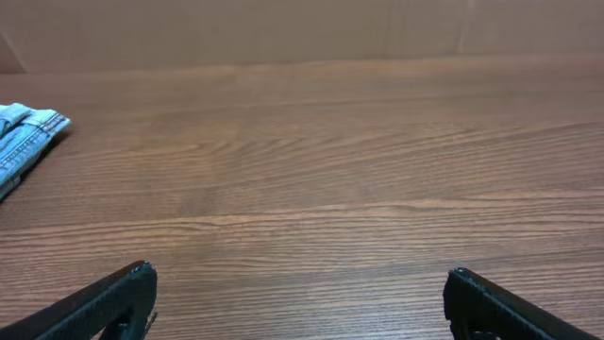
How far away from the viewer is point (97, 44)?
540 millimetres

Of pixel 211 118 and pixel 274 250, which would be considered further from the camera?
pixel 211 118

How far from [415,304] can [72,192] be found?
36.0 cm

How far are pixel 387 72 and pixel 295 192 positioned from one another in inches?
13.50

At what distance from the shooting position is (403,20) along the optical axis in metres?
0.562

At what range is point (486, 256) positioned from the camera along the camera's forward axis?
267 mm

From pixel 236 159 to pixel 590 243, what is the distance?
1.193ft

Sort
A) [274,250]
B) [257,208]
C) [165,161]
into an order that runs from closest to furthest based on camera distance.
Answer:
[274,250]
[257,208]
[165,161]

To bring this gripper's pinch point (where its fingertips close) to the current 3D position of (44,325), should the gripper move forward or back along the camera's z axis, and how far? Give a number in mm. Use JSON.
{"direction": "back", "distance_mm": 38}

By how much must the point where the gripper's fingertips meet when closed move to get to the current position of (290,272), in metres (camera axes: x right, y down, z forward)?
(-0.010, 0.052, 0.162)

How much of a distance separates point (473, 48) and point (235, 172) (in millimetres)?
550

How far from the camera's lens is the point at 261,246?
276 mm

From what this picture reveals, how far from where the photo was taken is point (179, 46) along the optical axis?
556 millimetres

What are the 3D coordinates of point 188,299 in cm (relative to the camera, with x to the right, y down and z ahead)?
(-9.1, 10.1, 24.0)

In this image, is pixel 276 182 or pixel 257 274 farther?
pixel 276 182

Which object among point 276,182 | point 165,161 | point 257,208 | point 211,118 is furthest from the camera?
point 211,118

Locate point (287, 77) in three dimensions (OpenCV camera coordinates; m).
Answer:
(-0.028, -0.162, 0.537)

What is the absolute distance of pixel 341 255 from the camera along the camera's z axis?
0.883 ft

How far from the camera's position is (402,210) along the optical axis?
12.15 inches

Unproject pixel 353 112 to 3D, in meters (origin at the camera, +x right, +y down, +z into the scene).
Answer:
(0.073, -0.084, 0.448)

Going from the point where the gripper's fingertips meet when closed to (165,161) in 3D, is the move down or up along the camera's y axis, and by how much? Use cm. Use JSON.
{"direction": "up", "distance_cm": 4.4}

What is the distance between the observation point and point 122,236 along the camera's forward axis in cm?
28.5

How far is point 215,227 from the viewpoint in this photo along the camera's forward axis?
293 millimetres

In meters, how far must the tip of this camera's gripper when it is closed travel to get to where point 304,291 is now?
0.162

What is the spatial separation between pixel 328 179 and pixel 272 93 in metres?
0.219

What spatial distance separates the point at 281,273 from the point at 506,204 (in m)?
0.238

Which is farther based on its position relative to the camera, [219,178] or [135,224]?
[219,178]
